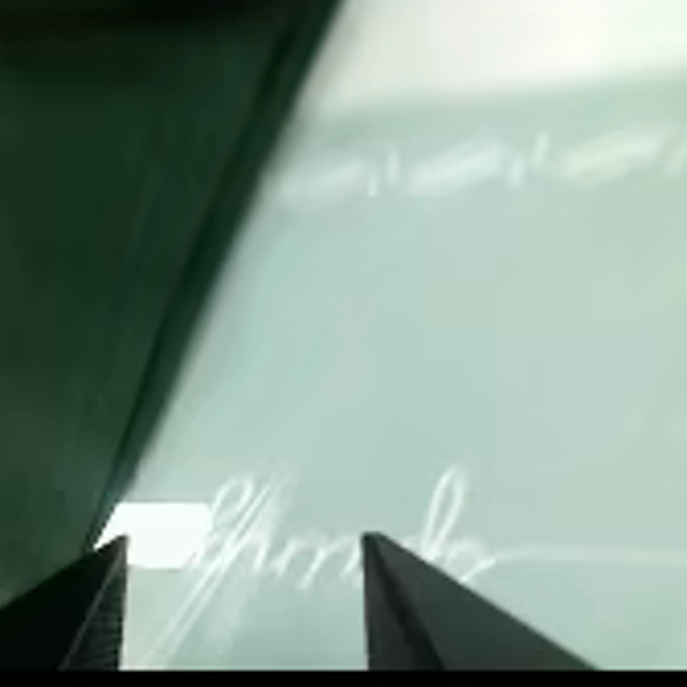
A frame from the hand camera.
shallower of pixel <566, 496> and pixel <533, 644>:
pixel <533, 644>
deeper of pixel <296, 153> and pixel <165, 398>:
pixel <165, 398>
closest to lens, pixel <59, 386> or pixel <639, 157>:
pixel <639, 157>
